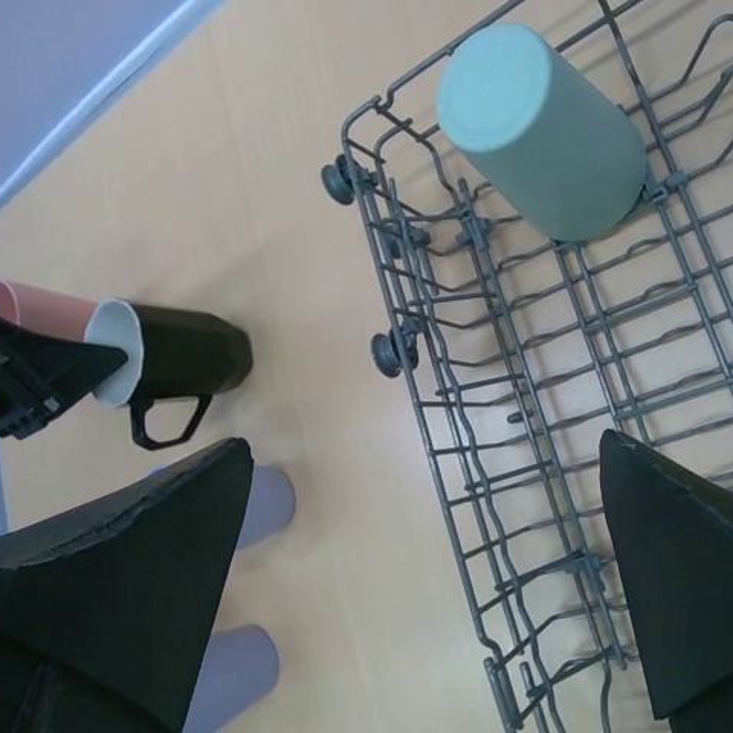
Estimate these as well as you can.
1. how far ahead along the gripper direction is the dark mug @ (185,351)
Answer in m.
0.232 m.
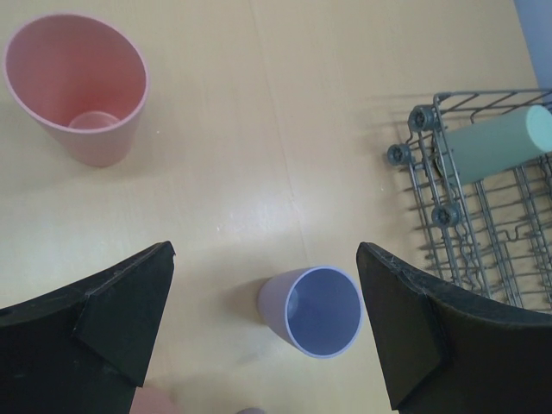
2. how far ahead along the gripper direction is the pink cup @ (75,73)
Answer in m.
0.176 m.
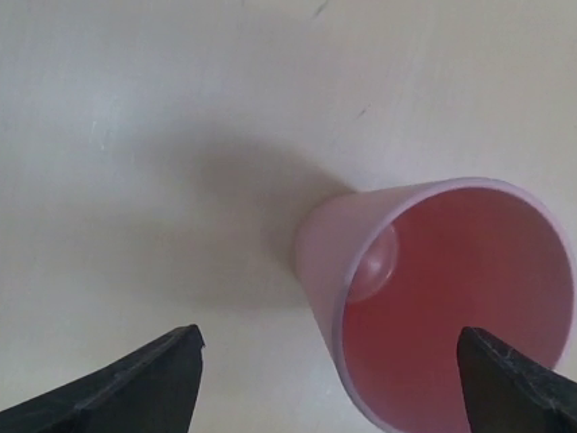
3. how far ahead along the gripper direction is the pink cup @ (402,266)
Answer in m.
0.106 m.
